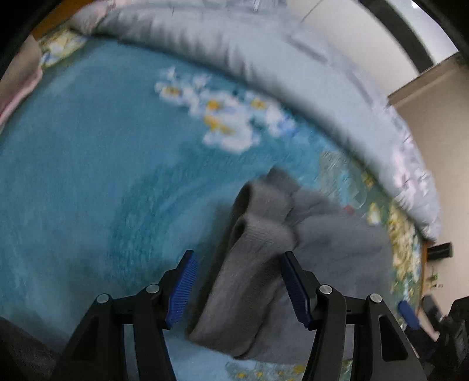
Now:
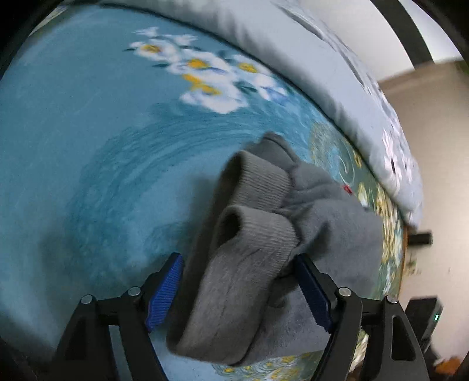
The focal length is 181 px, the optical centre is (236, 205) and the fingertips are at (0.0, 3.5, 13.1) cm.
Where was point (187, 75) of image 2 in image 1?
[206, 116]
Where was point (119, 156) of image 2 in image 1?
[154, 188]
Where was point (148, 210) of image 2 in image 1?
[179, 233]
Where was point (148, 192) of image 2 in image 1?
[178, 218]
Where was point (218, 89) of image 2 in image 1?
[234, 128]
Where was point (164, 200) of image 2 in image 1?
[192, 225]
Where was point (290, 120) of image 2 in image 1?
[298, 151]
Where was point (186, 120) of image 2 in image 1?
[208, 158]
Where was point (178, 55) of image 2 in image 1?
[197, 96]
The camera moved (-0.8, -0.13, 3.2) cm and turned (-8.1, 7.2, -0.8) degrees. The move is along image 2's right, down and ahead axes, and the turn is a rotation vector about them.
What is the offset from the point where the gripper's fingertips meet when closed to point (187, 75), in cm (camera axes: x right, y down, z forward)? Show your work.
In image 1: (206, 116)
Lens distortion: too large to triangulate
Estimated depth ≈ 15.5 cm
Right of the camera ≈ -5.5 cm
Down from the camera ≈ -14.4 cm
Offset = (right, down, depth) - fingertips = (-5.5, -14.4, 15.5) - (0.0, 3.5, 13.1) = (-5.5, -17.9, 2.4) cm
Would closing now pinch that exact spot? no
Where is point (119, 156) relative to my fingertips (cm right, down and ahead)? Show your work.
In image 1: (154, 188)
Lens distortion: too large to triangulate
Estimated depth ≈ 11.7 cm
Right of the camera ≈ -9.3 cm
Down from the camera ≈ -3.9 cm
Offset = (right, down, depth) - fingertips = (-9.3, -3.9, 11.7) - (0.0, 3.5, 13.1) = (-9.3, -7.4, -1.4) cm
Would closing now pinch that exact spot? no
